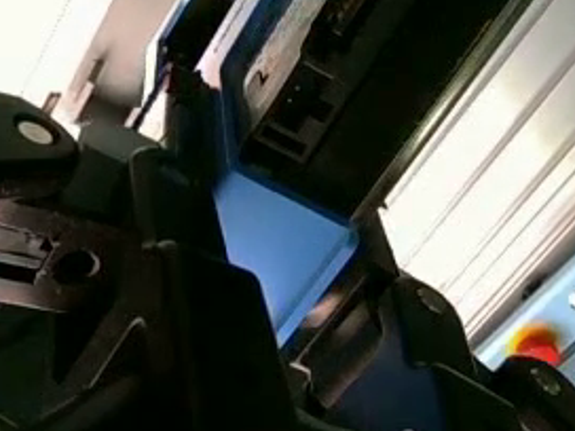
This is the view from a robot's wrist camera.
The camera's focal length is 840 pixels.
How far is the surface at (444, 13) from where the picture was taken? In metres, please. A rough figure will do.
0.12 metres
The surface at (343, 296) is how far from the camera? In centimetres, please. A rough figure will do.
14 centimetres
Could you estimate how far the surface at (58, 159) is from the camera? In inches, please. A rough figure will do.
4 inches
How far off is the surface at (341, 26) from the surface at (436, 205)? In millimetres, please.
494 millimetres
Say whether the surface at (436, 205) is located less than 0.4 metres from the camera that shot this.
no
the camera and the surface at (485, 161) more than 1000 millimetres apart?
no
